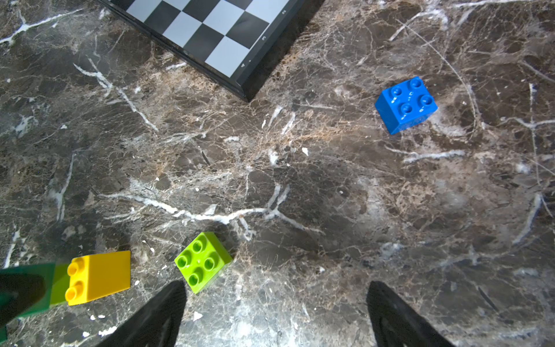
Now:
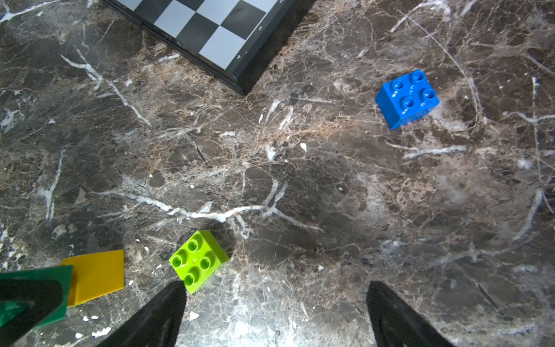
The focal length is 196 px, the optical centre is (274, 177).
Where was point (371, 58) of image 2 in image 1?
[371, 66]
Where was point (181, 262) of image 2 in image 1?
[186, 262]
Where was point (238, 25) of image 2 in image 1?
[242, 35]
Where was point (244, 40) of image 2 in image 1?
[248, 49]
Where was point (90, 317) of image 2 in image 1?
[97, 317]
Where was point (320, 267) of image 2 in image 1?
[321, 269]
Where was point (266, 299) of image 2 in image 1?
[268, 300]
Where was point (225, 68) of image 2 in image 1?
[229, 75]
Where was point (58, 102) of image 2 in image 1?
[70, 108]
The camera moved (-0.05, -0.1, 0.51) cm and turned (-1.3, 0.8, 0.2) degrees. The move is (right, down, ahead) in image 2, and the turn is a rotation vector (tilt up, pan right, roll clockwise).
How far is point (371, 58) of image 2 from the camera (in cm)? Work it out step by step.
Same point in image 1: (371, 66)
Lens distortion: small, but non-square pixels can throw off triangulation
Estimated depth ≈ 18.7 cm
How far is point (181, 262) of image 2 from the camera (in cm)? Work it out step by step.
Same point in image 1: (186, 262)
Lens distortion: small, but non-square pixels can throw off triangulation
Estimated depth ≈ 15.0 cm
